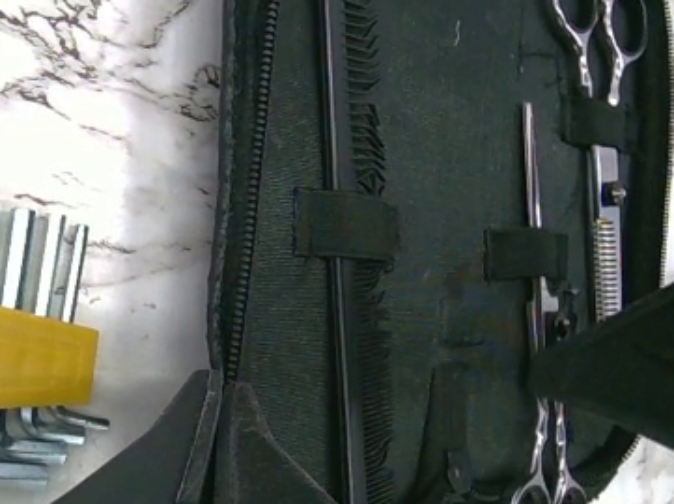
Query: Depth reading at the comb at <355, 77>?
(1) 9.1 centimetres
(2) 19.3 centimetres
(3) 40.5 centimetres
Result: 2
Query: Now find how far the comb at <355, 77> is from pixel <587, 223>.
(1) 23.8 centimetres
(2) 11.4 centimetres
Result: 2
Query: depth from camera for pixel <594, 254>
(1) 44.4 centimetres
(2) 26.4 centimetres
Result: 2
